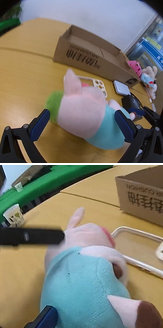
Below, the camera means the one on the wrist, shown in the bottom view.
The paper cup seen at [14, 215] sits 48.2 centimetres from the camera.
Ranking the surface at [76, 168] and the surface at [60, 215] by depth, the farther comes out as the surface at [76, 168].
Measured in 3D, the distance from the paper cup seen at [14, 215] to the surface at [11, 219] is 1.9 centimetres.
